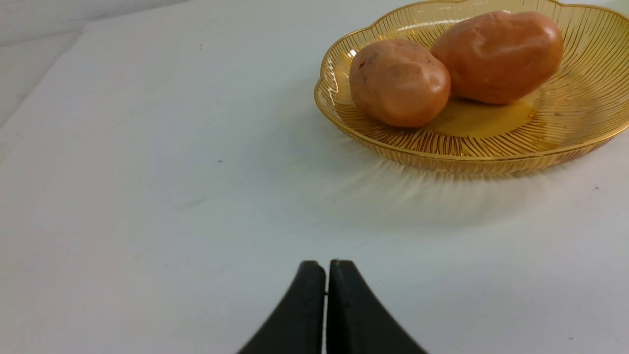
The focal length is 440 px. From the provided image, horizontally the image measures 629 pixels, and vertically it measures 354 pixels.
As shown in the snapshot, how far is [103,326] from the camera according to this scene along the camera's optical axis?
26.4 cm

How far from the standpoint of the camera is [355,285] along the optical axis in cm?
10.0

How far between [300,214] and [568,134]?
0.20 meters

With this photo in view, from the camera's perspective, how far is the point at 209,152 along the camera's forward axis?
378 mm

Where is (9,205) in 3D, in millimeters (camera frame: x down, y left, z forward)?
(19, 254, 369)

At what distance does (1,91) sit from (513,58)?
58.2 centimetres

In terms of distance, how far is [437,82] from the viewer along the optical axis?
1.018 ft

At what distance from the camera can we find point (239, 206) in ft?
1.06

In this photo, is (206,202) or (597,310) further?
(206,202)

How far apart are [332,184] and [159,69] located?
307 mm

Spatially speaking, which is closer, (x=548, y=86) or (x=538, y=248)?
(x=538, y=248)

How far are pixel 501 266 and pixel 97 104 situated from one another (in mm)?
429

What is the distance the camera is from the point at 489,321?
0.23 meters

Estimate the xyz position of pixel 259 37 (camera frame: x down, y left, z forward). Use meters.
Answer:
(-0.176, 0.069, 0.540)

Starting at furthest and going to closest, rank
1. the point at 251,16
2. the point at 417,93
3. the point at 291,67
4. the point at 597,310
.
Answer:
the point at 251,16
the point at 291,67
the point at 417,93
the point at 597,310

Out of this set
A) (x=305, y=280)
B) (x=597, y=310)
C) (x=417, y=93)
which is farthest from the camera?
(x=417, y=93)

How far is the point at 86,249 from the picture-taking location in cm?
31.5

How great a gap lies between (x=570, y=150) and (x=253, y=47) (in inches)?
14.48

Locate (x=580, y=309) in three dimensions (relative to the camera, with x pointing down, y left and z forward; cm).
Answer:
(6.4, -13.3, 22.5)

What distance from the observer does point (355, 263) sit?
0.27 metres

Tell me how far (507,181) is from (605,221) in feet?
0.20

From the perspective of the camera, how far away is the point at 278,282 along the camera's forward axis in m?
0.27

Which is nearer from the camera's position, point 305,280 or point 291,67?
point 305,280
